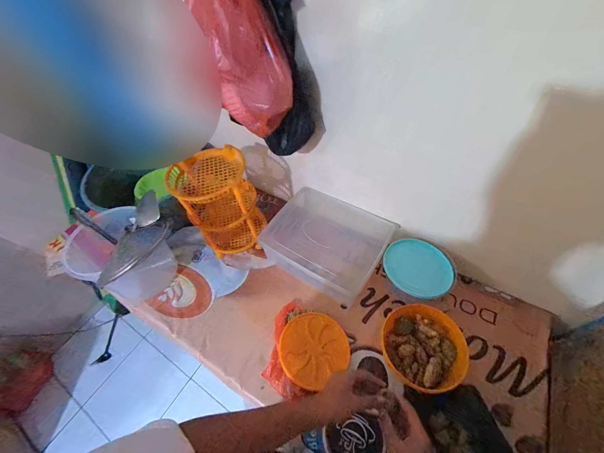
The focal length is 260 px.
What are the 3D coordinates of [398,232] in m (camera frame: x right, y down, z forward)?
(0.309, 0.020, 0.836)

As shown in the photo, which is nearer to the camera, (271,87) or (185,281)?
(271,87)

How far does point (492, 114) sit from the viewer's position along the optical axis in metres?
0.62

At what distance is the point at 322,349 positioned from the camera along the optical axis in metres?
0.71

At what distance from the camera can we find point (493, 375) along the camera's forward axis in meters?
0.67

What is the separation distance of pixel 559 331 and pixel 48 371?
2.19 meters

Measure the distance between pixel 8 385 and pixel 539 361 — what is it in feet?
7.20

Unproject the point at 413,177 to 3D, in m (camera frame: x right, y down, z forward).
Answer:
(0.327, -0.144, 0.763)

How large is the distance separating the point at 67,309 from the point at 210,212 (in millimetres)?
1119

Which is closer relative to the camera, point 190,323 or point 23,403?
point 190,323

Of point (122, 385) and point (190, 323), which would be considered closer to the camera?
point (190, 323)

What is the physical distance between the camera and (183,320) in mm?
811

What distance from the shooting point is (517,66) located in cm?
56.6

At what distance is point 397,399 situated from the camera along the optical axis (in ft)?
1.67

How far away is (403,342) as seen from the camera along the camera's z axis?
682mm

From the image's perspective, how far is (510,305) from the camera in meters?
0.75

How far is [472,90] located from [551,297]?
0.58m

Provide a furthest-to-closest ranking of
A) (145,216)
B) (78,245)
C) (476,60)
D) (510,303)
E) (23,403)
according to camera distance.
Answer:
(23,403)
(78,245)
(510,303)
(145,216)
(476,60)

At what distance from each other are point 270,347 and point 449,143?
0.75m

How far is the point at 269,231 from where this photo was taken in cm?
85.9

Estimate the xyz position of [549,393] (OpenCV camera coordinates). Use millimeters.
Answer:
(586, 394, 616)

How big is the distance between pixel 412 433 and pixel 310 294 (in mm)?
439

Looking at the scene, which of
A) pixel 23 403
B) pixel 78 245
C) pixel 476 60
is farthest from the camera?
pixel 23 403
